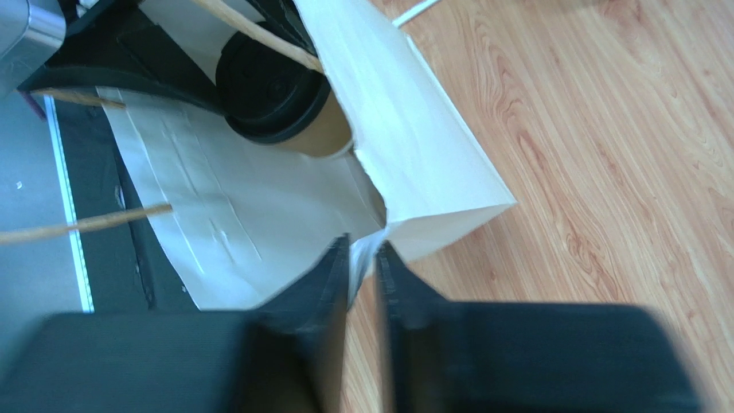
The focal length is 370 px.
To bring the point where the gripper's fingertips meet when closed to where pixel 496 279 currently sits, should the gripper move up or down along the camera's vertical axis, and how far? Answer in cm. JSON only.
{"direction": "down", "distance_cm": 6.3}

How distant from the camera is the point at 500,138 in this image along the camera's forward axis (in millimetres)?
434

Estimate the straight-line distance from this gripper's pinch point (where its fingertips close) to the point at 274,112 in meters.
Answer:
0.127

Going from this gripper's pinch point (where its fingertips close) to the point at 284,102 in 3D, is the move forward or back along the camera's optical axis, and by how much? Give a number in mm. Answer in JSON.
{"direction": "forward", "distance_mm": 84}

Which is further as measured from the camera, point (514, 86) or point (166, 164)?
point (514, 86)

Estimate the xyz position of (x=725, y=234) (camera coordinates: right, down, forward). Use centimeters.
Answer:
(40.3, 3.3, 40.7)

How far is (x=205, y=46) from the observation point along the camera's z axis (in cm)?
25.6

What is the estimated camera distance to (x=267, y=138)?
0.248 metres

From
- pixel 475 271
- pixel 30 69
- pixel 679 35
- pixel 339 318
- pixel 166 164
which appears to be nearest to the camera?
pixel 339 318

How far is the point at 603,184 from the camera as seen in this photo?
421 millimetres

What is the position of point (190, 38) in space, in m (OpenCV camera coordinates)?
(-0.116, -0.112, 0.248)

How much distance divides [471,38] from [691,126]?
0.280 m

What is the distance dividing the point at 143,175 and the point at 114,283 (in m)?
0.250

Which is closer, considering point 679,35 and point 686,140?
point 686,140

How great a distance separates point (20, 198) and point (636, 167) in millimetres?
714

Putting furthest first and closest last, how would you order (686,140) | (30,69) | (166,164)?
(686,140), (166,164), (30,69)

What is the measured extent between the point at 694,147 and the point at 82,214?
0.711 m

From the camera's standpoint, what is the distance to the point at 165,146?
0.233m

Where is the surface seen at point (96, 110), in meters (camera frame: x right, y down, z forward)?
(-0.322, -0.114, 0.443)

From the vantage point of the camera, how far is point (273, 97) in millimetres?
237

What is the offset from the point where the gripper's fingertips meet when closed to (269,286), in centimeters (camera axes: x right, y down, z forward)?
(-5.9, 3.5, 8.9)

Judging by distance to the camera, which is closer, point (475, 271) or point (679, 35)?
point (475, 271)

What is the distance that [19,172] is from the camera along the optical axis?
0.429m

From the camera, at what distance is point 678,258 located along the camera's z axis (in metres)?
0.402

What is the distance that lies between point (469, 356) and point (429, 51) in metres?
0.480

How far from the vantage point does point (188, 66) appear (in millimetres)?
236

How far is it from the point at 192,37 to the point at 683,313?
0.531 metres
